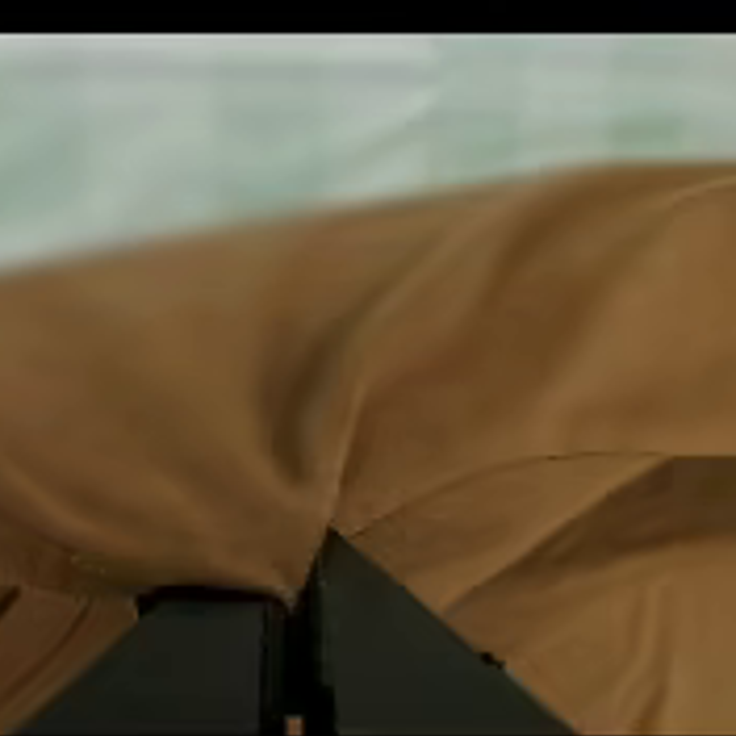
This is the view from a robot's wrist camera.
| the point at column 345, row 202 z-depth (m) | 0.34 |
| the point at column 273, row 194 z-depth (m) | 0.32 |
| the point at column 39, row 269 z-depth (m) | 0.29 |
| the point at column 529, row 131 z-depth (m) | 0.37 |
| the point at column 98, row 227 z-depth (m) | 0.30 |
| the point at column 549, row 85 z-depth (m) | 0.37 |
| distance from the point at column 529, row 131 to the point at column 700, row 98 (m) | 0.08 |
